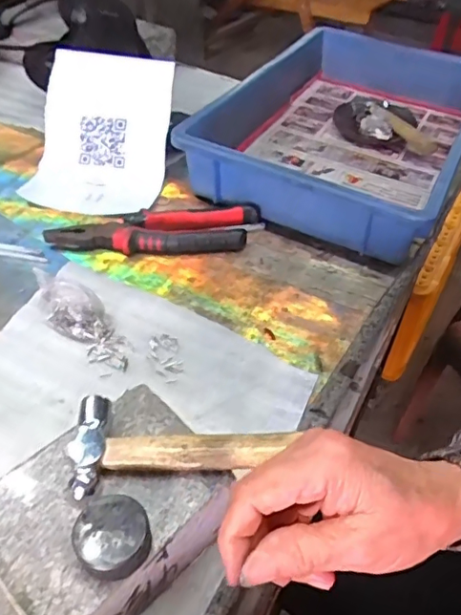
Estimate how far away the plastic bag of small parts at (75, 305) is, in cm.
47.8
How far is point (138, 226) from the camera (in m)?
0.558
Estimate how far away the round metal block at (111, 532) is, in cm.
28.6
